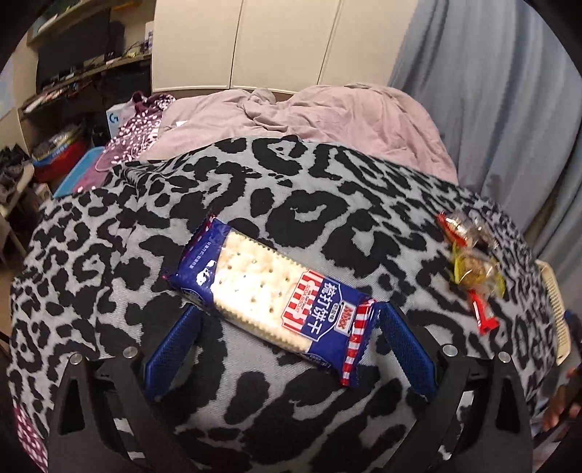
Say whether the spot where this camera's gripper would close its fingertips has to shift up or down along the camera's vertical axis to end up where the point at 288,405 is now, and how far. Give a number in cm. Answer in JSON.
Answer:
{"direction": "down", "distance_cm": 5.2}

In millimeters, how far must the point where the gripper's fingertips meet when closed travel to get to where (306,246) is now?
44

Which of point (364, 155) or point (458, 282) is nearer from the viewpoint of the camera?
point (458, 282)

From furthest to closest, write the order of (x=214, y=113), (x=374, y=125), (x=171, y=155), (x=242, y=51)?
(x=242, y=51)
(x=374, y=125)
(x=214, y=113)
(x=171, y=155)

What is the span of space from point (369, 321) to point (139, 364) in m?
0.109

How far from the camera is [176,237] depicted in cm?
14.2

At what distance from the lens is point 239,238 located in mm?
127

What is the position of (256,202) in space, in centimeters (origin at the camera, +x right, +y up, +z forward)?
(-2.7, 3.0, 17.6)

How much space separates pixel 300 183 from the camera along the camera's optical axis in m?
0.203

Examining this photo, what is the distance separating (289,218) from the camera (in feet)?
0.570

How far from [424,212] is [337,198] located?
0.117 metres

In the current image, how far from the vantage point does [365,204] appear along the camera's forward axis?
0.207 metres

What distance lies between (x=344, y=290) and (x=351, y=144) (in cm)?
65.4

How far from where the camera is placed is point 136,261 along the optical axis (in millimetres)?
123

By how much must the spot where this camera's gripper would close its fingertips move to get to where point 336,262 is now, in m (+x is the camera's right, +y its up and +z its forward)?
(0.033, 0.019, 0.026)

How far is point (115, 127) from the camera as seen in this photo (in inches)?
32.17

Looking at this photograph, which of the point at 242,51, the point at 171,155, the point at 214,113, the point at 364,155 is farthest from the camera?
the point at 242,51

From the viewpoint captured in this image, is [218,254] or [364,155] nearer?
[218,254]

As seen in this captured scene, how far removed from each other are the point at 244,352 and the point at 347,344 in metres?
0.055

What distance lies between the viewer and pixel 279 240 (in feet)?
0.517

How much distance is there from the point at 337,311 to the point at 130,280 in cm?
12.8

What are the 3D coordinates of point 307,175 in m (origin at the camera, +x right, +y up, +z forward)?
(0.018, 0.064, 0.214)

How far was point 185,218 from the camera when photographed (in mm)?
152

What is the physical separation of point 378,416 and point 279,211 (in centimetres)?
16.2

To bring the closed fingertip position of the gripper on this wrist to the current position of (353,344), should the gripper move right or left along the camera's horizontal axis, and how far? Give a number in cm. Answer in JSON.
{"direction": "right", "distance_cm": 3.4}

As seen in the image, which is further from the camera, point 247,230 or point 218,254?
point 247,230

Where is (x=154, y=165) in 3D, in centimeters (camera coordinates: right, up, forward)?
(-22.2, 12.2, 30.5)
